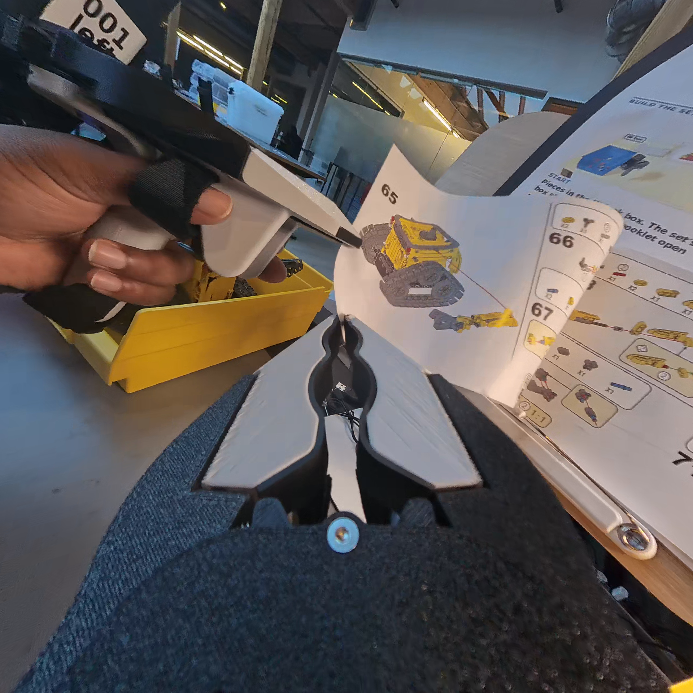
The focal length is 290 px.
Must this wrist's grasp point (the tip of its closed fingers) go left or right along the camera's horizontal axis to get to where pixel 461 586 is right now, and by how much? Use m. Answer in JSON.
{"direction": "right", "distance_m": 0.018}

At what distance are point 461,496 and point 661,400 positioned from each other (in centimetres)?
17.6

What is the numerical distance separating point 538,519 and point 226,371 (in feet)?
1.12

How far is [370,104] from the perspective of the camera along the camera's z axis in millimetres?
4907

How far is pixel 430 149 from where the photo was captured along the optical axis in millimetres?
4024

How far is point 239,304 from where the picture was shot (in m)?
0.29

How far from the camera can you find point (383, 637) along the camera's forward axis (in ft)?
0.13

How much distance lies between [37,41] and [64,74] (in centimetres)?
1.4

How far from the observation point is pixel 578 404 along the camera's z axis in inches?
6.87

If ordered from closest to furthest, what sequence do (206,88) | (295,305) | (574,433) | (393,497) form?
(393,497)
(574,433)
(295,305)
(206,88)

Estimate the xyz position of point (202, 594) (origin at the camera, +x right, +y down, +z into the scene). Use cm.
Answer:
(-2.2, 3.8, 4.4)

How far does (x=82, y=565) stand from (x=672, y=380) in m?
0.35

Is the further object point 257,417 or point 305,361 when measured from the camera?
point 305,361

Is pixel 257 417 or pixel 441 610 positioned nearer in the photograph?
pixel 441 610

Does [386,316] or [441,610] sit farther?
[386,316]

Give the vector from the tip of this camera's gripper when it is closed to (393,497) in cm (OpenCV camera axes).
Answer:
(1.2, 5.2, -8.1)

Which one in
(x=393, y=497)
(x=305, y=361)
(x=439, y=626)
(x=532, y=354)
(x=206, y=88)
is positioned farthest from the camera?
(x=206, y=88)

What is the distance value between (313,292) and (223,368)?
0.15 m

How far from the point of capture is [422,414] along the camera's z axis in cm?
8.1

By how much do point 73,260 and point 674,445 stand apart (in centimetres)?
32.9

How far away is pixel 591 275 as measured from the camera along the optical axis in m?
0.14

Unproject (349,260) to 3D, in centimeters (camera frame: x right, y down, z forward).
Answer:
(0.2, -4.6, 15.5)

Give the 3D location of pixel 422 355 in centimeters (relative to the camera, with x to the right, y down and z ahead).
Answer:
(3.7, 0.4, 14.4)

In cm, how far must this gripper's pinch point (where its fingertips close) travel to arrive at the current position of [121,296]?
12.0

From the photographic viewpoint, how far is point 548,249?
139 millimetres

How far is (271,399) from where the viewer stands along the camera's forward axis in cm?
8.6

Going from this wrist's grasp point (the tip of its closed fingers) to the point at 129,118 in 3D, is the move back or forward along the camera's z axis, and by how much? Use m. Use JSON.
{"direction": "back", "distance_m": 0.039}
